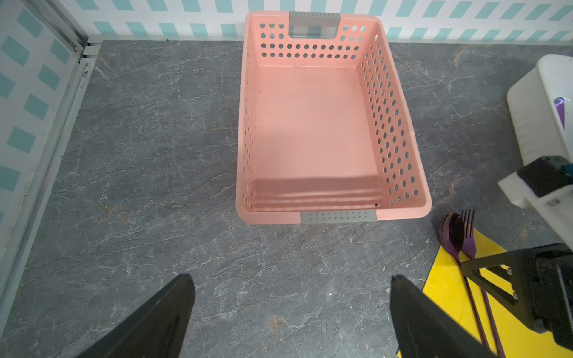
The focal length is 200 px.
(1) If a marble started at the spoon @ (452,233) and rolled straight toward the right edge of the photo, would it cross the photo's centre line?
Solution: no
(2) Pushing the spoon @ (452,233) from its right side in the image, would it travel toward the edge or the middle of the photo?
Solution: the middle
